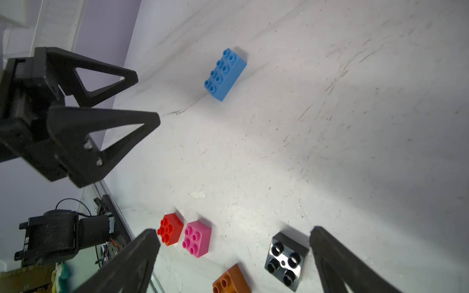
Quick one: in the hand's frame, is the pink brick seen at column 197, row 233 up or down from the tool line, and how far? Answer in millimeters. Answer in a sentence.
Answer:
The TCP, moving up or down in the gripper's frame to center on the pink brick seen at column 197, row 233, needs to go 113 mm down.
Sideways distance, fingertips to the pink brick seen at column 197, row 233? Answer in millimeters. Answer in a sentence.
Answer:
In the left-right direction, the pink brick seen at column 197, row 233 is displaced from the claw by 46 mm to the left.
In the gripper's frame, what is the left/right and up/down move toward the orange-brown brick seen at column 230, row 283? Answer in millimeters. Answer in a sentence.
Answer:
The in-plane displacement from the gripper axis to the orange-brown brick seen at column 230, row 283 amounts to 2 mm to the left and 126 mm down.
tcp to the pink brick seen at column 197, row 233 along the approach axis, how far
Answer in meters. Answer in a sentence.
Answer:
Only counting the approach direction, the pink brick seen at column 197, row 233 is forward of the fingertip plane by 0.085 m.
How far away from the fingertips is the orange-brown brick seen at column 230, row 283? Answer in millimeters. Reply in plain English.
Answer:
Straight-line range from the fingertips to the orange-brown brick seen at column 230, row 283: 132 mm.
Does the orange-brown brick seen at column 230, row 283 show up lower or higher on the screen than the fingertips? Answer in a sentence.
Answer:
The orange-brown brick seen at column 230, row 283 is lower in the picture.
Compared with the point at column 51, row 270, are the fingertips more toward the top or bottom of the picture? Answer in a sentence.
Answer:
The fingertips are closer to the top edge than the point at column 51, row 270.
